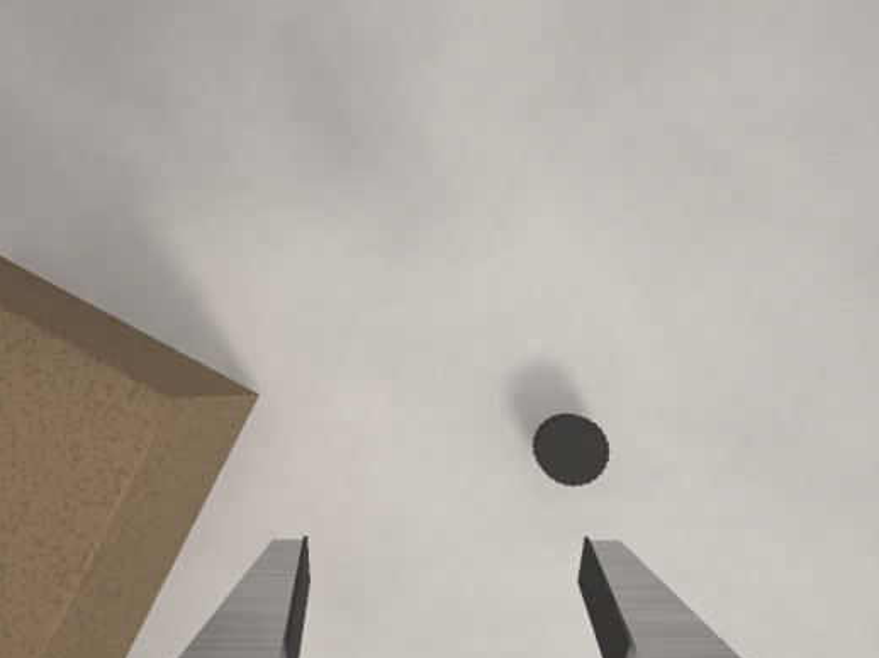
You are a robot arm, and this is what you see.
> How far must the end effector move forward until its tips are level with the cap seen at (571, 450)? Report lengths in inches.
Roughly 2.6 in.
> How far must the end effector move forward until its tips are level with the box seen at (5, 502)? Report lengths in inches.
Roughly 1.3 in.
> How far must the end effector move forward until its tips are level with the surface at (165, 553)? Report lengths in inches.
Roughly 2.6 in.
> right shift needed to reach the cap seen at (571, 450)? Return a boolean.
True
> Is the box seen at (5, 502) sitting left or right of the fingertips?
Left.
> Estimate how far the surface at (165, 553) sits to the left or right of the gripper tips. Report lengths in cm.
7.9 cm left.
